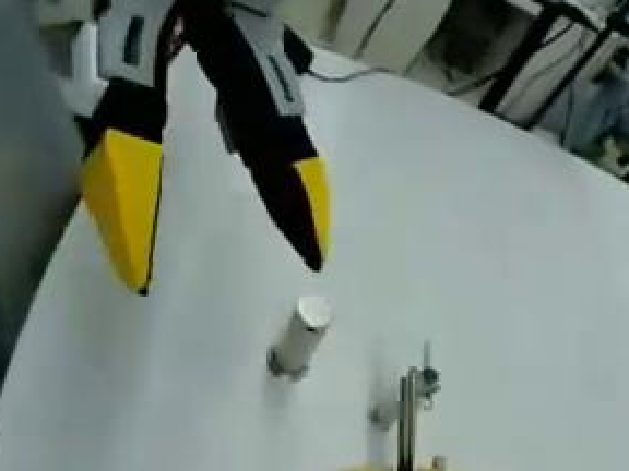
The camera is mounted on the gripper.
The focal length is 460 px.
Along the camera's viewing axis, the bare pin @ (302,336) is 8.9 in out.
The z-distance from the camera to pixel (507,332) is 13.2 in.
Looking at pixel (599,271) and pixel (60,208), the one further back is pixel (599,271).
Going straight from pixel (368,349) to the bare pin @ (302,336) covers 3.1 in.
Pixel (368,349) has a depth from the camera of 11.4 in.
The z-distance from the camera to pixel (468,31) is 89.3 in.
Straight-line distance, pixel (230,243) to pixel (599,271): 15.0 in.
